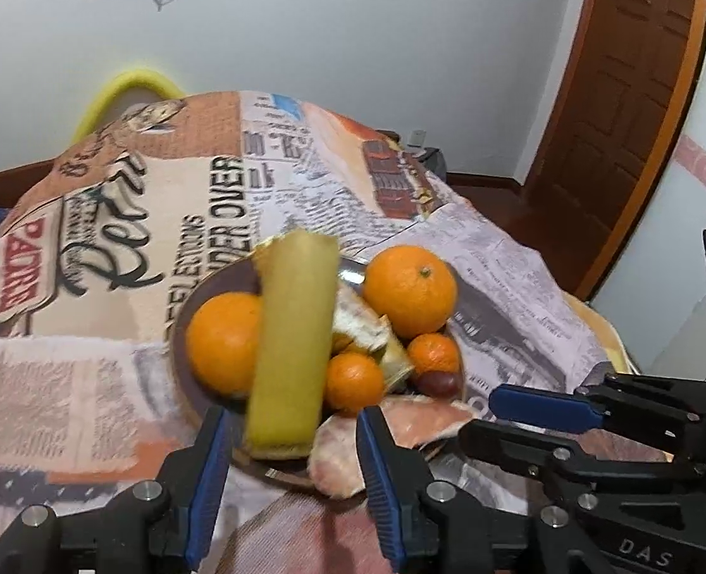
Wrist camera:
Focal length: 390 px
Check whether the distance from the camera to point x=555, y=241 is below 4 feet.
No.

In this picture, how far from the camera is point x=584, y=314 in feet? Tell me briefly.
1.4 feet, roughly.

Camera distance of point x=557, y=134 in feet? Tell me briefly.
6.4 feet.

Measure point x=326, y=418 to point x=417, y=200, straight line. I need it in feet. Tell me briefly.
Looks like 1.2 feet.

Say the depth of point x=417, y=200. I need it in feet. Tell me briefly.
Depth: 1.6 feet.

